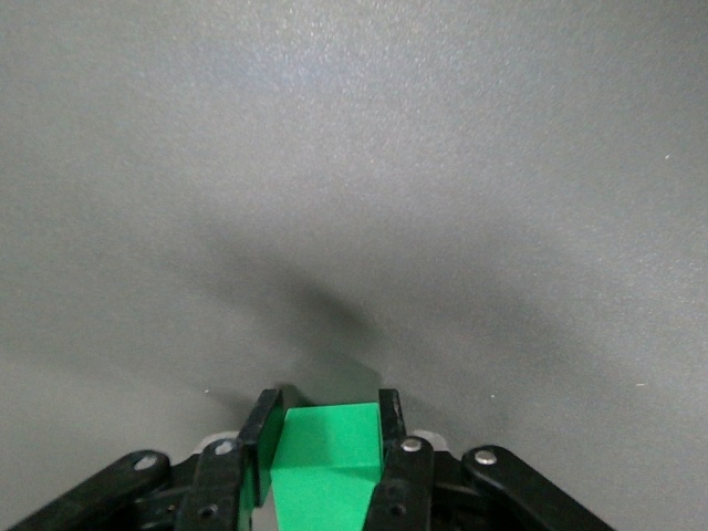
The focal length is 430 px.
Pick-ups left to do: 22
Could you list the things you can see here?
Black gripper, green block, grey surface
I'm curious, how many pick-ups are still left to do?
22 pick-ups
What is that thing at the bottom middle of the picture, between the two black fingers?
It is a bright green block.
From where this photo was taken, how far away is the cube at <329, 464> (centimetres)?
13 centimeters.
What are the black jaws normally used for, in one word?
Gripping
distance from camera to the spot at pixel <399, 135> (centimetres)?
14 centimeters.
I want to know how far the spot at pixel <273, 467> is from the camera. Measure in centimetres.
Maybe 13 centimeters.
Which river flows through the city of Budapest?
The Danube flows through Budapest.
